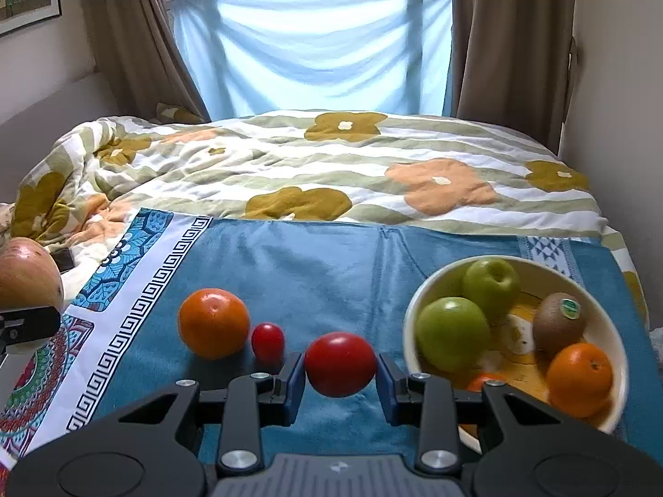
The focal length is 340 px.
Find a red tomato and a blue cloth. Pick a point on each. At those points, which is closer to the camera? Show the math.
Red tomato: pixel (339, 361), depth ~ 13.4 cm
Blue cloth: pixel (314, 278), depth ~ 34.6 cm
Comparison: 13.4 < 34.6
Answer: red tomato
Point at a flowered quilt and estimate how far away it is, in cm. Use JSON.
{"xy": [443, 173], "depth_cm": 86.2}
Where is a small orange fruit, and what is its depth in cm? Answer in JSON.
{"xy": [212, 318], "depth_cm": 25.3}
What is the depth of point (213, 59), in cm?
134.3
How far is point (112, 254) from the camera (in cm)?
39.3
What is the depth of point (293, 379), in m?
0.112
